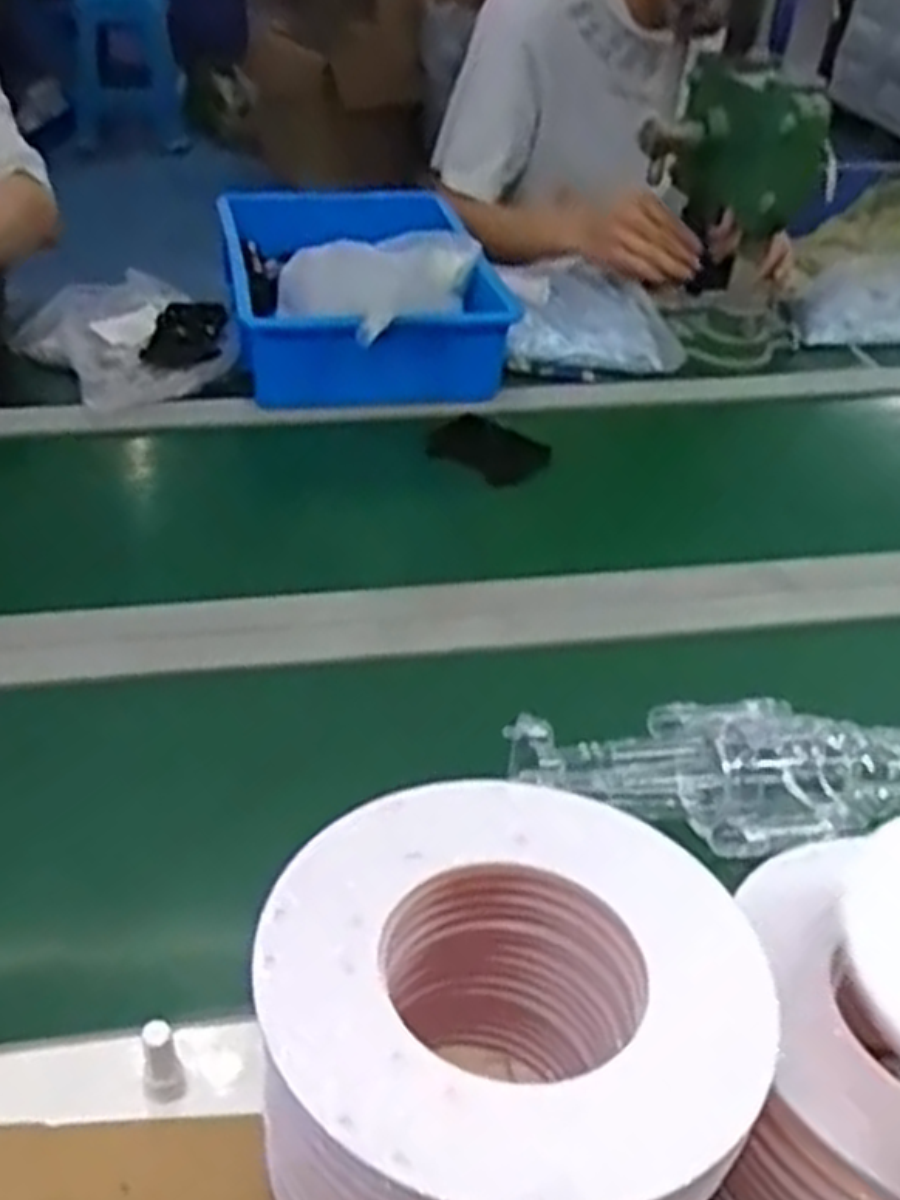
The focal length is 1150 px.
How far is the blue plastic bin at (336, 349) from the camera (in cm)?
126.5
